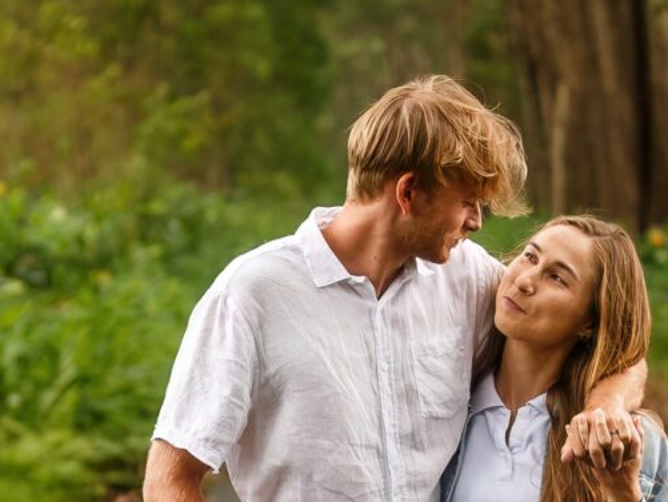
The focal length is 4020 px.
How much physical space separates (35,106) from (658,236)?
7.10 metres

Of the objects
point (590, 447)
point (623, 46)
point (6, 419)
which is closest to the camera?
point (590, 447)

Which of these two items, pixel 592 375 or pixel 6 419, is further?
pixel 6 419

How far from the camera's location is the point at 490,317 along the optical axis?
6718 mm

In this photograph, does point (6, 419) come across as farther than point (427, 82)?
Yes

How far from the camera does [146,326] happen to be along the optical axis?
1166 inches

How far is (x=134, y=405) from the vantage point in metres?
25.3

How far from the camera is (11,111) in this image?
4366 centimetres

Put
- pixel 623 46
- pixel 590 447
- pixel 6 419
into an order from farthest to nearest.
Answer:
pixel 623 46 → pixel 6 419 → pixel 590 447

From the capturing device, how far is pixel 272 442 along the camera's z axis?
6346 mm

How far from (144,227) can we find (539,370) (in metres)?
38.9

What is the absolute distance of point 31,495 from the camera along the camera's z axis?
20584 mm

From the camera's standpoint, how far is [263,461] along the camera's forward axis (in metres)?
6.38

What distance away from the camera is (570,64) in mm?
56410

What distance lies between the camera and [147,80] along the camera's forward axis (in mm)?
66362

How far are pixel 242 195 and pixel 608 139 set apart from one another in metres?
24.5

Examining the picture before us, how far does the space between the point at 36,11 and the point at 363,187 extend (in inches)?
1601

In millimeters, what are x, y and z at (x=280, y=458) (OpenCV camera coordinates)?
(-84, 326, 6327)

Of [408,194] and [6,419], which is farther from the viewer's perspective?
[6,419]

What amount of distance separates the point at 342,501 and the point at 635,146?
44363 mm

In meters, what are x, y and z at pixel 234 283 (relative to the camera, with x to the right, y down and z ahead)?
(-0.16, 0.05, 6.32)

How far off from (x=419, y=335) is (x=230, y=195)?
65.6 m

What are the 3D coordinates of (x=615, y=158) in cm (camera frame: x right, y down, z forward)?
(349, -115, 5036)
